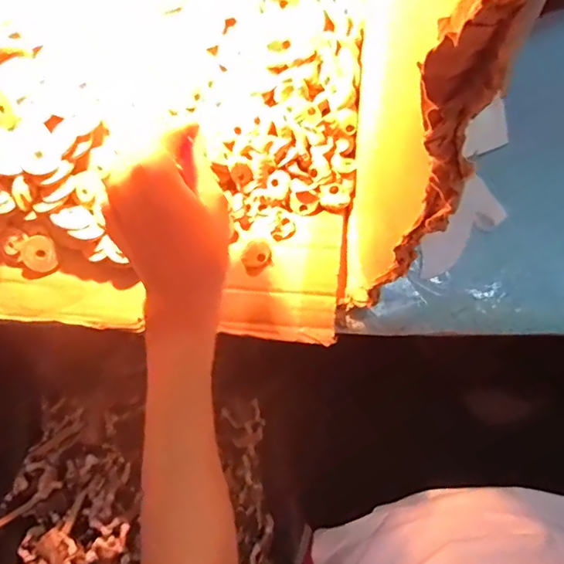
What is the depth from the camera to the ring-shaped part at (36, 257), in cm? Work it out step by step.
Edge pixels: (38, 234), (38, 273)
Real size parallel to the image plane ≈ 3.0 cm
Size in pixels = 273 - 234 = 39 px
Focal length ≈ 510 px
Distance from the camera = focal length · real size / size in pixels = 510 · 3.0 / 39 = 39.2 cm
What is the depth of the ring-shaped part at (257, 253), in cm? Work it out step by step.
Edge pixels: (240, 256), (271, 255)
Real size parallel to the image plane ≈ 2.3 cm
Size in pixels = √((271 - 240)² + (256 - 255)²) = 31 px
Distance from the camera = focal length · real size / size in pixels = 510 · 2.3 / 31 = 37.8 cm
